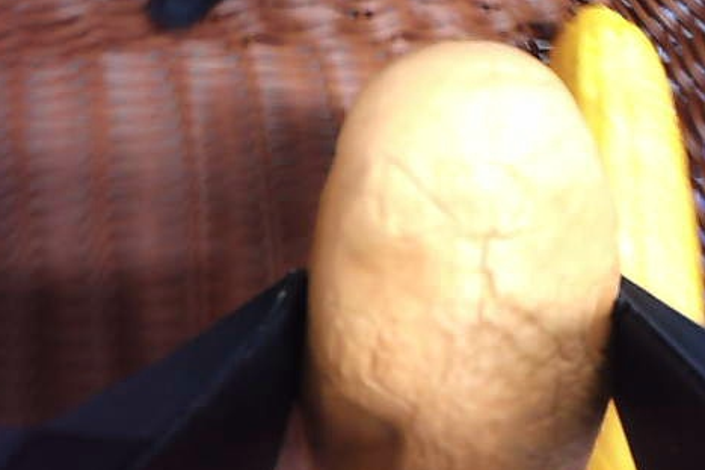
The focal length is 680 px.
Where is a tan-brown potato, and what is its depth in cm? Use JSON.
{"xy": [464, 274], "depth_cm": 9.8}
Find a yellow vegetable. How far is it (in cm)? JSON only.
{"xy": [637, 154], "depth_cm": 19.8}
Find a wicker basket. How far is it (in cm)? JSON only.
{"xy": [110, 170], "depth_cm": 20.9}
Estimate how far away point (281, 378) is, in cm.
11.5
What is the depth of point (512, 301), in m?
0.10
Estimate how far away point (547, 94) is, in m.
0.11
